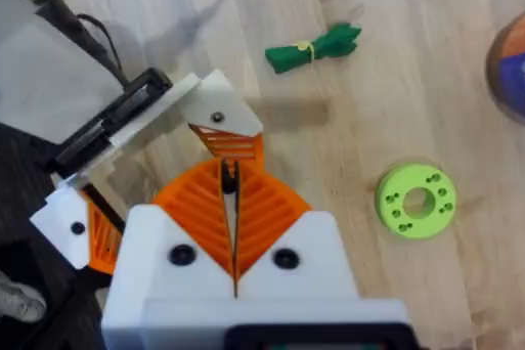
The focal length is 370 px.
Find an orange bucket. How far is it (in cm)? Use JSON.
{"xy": [523, 63], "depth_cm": 36.6}
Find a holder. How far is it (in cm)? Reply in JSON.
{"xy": [421, 226], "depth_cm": 43.5}
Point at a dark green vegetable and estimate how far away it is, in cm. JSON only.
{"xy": [311, 45], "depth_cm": 40.2}
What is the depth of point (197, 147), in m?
0.44
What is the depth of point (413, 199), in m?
0.45
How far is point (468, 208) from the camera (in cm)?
45.3
